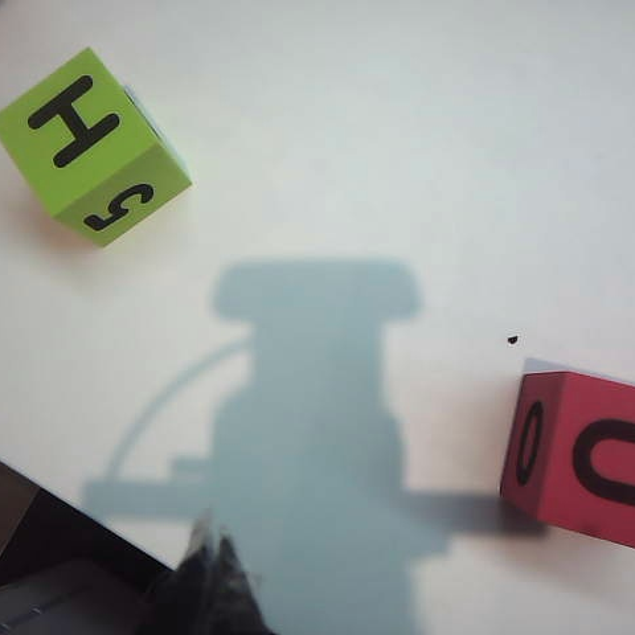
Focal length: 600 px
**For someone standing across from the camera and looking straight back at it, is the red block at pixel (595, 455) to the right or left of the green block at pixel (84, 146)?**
left

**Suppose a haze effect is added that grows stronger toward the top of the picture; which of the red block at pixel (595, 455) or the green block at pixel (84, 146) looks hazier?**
the green block

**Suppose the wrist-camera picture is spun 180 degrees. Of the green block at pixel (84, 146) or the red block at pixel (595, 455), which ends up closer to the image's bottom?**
the green block

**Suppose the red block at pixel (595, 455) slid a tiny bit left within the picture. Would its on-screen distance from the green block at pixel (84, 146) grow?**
no

